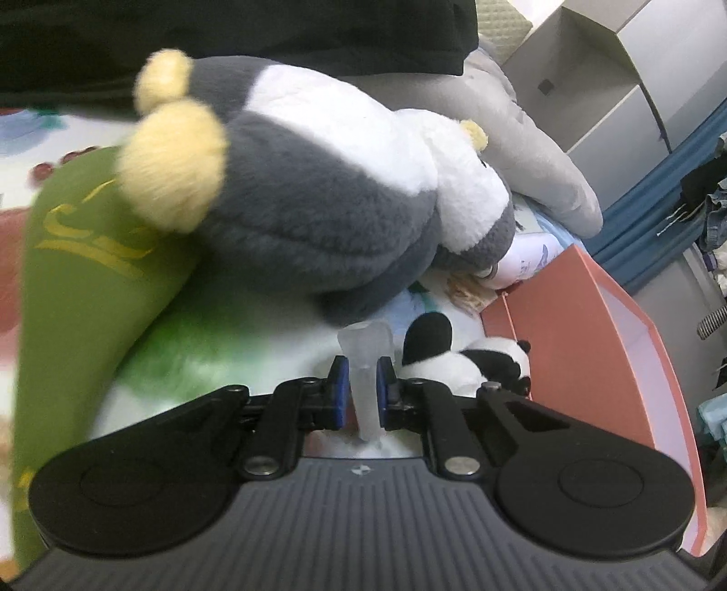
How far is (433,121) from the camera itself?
0.238 metres

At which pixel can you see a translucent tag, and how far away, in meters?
[365,363], 0.155 meters

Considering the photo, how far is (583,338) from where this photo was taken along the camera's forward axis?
22.4 centimetres

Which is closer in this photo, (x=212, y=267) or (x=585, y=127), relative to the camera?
(x=212, y=267)

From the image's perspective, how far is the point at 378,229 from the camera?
0.521 feet

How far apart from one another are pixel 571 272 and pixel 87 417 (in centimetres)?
33.6

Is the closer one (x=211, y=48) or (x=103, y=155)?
(x=103, y=155)

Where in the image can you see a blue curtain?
[658,181]

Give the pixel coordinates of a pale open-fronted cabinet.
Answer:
[626, 68]

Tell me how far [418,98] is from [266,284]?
32.2 centimetres

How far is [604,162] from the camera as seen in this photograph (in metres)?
1.556

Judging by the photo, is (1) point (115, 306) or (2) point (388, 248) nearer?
(1) point (115, 306)

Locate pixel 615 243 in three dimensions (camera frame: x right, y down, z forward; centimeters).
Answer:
(172.6, -28.3, 184.2)

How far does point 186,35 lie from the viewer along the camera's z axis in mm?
187

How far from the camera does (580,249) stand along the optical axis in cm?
25.9

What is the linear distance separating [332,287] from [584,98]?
2089 millimetres

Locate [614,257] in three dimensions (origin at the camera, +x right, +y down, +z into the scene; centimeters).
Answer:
(168.5, -18.6, 181.6)

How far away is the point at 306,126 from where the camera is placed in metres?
0.145

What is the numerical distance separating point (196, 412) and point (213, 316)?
108mm

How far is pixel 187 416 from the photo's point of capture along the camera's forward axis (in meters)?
0.075

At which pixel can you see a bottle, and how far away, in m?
(529, 261), 0.354 m
